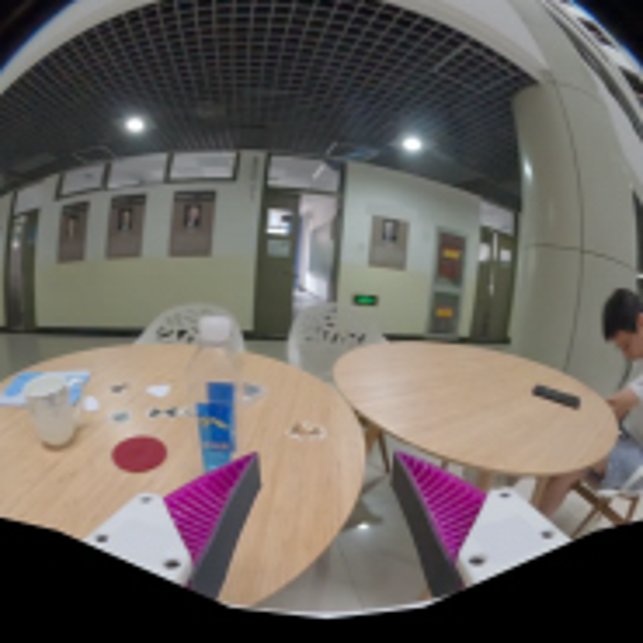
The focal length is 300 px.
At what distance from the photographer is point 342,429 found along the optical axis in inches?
19.72

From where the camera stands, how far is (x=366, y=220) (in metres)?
4.23

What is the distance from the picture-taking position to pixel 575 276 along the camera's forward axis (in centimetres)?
125.8

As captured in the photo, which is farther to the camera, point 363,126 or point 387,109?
point 363,126

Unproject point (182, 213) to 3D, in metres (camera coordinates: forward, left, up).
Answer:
(3.677, 1.896, 1.501)

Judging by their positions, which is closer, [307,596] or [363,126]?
[307,596]

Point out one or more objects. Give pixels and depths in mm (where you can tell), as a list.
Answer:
- blue bottle (217, 415): 282 mm
- dark phone (557, 394): 633 mm
- round wooden table (112, 505): 238 mm
- clear cup (53, 411)
- red round coaster (140, 453): 353 mm

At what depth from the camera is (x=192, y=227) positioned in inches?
148.00

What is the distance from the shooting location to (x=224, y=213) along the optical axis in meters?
3.82

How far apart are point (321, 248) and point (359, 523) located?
3760mm

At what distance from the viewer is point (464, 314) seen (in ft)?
16.45

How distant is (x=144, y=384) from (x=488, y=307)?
575.4 centimetres

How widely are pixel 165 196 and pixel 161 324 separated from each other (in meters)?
3.11

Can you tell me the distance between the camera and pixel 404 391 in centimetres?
68.8

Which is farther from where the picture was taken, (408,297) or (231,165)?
(408,297)

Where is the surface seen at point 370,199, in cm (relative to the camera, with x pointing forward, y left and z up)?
(416.4, -69.8, 178.5)

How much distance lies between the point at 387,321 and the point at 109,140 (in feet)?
15.47

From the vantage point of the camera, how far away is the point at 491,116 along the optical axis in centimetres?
188.8
